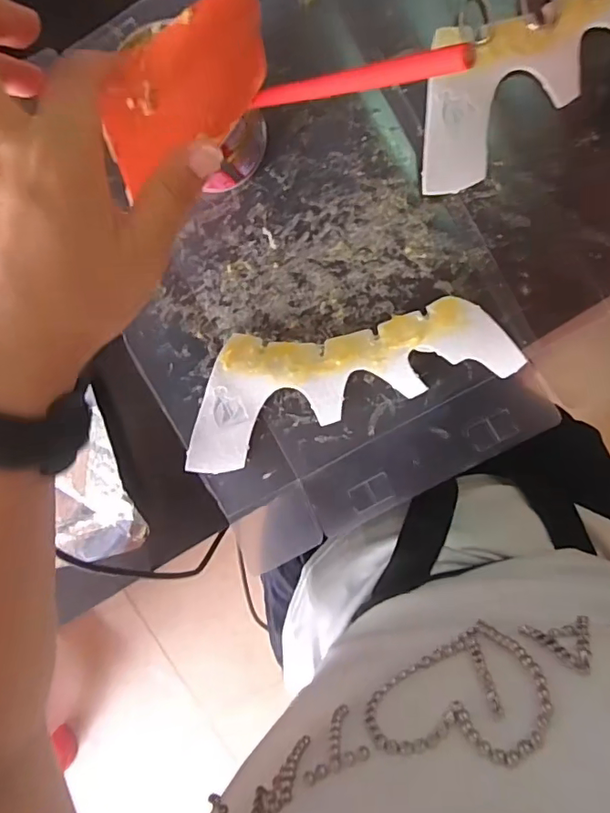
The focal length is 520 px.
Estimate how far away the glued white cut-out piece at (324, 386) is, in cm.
32.5
